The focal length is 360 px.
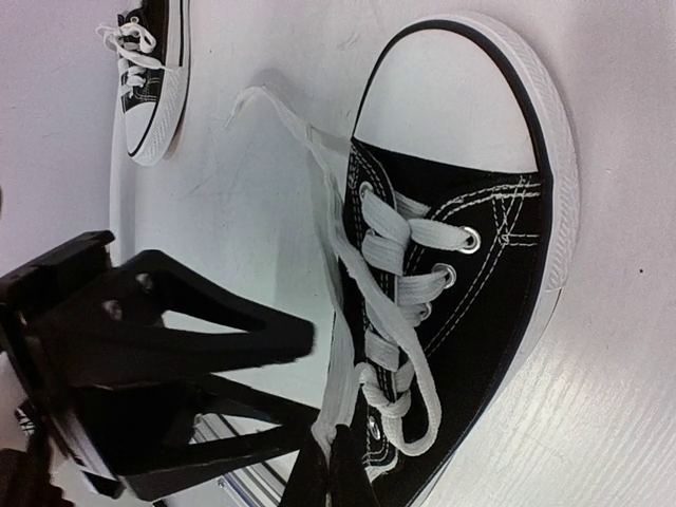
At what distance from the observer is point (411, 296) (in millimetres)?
114

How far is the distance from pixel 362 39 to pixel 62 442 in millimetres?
227

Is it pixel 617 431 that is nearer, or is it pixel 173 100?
pixel 617 431

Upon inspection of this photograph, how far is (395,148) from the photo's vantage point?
11.6cm

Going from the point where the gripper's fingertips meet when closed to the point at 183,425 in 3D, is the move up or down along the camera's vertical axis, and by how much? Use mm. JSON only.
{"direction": "down", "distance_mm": 21}

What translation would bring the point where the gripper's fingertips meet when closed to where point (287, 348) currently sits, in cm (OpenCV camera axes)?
(-1.5, -2.3, 1.2)

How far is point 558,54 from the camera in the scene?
103 mm

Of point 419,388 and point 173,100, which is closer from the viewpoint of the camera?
point 419,388

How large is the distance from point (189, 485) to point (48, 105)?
0.594m

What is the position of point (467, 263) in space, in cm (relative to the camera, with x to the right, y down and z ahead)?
(4.4, 0.3, 11.2)

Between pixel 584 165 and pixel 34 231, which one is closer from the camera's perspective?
pixel 584 165

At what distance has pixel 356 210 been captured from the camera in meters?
0.136

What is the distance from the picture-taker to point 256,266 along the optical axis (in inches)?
9.75

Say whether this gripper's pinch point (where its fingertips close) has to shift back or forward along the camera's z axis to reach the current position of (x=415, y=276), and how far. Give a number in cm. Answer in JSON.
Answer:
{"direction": "forward", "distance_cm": 1.9}

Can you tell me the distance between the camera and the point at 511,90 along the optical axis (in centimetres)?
9.0

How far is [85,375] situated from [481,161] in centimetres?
13.5

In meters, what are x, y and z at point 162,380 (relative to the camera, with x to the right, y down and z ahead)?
(-0.050, 0.038, 0.096)

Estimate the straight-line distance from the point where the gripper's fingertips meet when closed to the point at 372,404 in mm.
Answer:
22

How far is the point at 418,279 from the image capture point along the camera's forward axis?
113 mm

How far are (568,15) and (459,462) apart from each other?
203 millimetres

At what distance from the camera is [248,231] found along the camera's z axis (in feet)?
0.816

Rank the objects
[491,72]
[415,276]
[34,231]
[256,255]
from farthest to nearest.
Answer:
[34,231]
[256,255]
[415,276]
[491,72]

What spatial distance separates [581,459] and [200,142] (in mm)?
333

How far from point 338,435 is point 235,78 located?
0.816 feet

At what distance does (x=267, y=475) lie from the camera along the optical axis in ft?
0.901

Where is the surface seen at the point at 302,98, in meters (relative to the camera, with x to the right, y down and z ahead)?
(-0.016, -0.090, 0.198)

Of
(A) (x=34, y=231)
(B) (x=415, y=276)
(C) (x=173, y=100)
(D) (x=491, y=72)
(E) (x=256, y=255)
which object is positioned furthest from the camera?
(A) (x=34, y=231)
